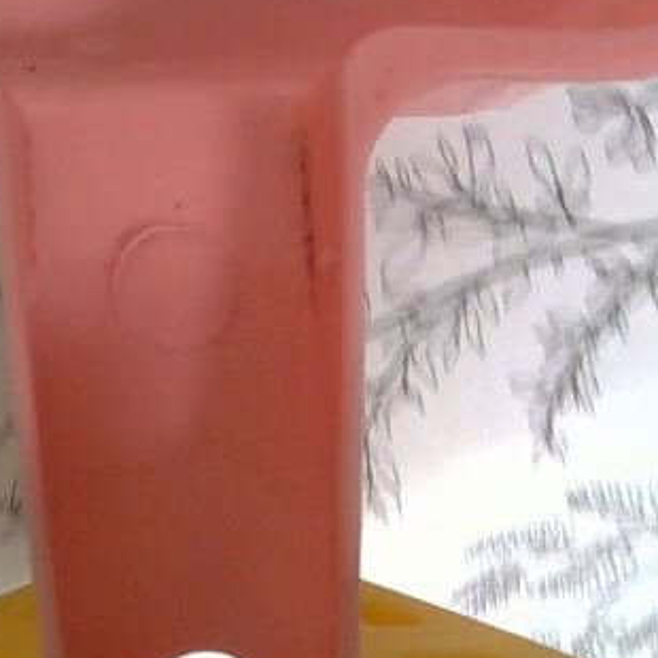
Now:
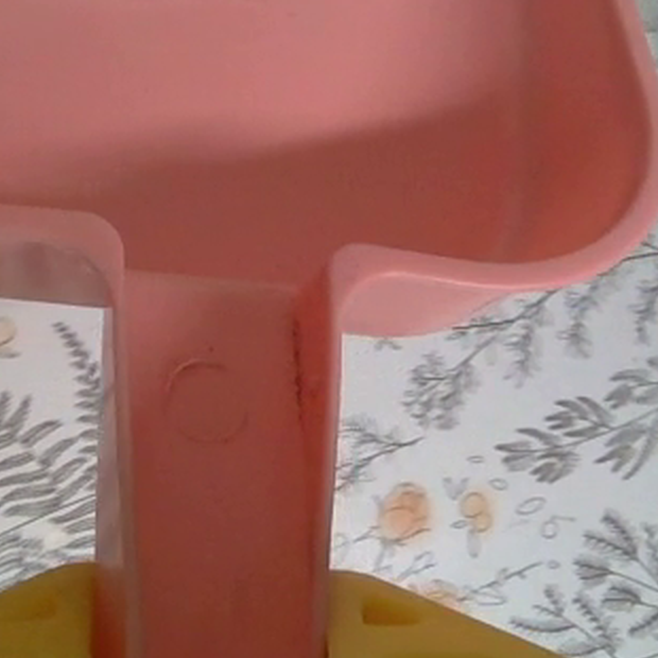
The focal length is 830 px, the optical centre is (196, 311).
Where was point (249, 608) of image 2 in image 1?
moved
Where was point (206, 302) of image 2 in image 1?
moved
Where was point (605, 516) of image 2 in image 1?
out of view
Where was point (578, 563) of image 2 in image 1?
out of view
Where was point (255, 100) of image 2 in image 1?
out of view
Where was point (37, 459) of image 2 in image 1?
out of view
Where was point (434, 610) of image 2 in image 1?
on the gripper
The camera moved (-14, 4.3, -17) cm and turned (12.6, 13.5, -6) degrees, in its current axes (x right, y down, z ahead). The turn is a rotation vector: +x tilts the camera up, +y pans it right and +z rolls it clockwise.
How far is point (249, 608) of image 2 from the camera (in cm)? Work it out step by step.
In image 1: it moved, so can't triangulate
Estimated depth ≈ 7.8 cm
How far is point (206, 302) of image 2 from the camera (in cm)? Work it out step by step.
In image 1: it moved, so can't triangulate
Estimated depth ≈ 8.9 cm
